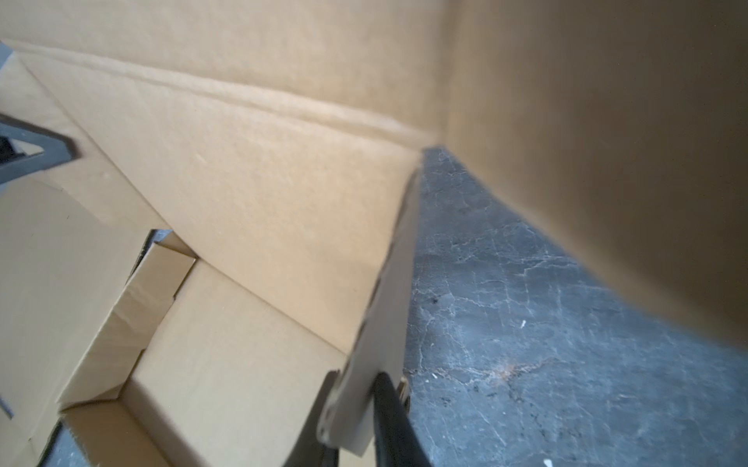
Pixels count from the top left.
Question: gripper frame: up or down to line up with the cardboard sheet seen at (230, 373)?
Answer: In the gripper frame, the vertical direction toward the cardboard sheet seen at (230, 373) is down.

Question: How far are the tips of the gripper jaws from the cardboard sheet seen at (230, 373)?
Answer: The separation between the fingertips and the cardboard sheet seen at (230, 373) measures 21 cm.

